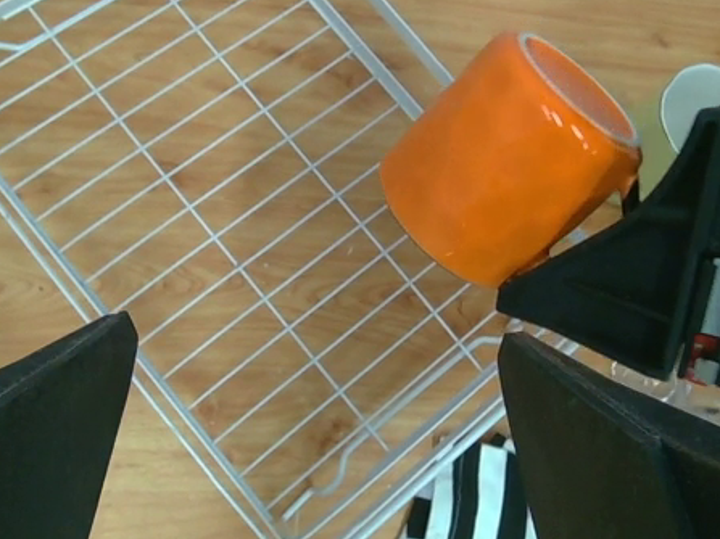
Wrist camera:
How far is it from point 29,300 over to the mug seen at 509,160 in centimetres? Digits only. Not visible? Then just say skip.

34.6

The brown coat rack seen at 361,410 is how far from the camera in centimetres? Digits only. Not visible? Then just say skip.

skip

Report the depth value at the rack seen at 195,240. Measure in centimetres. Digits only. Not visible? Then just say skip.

45.9

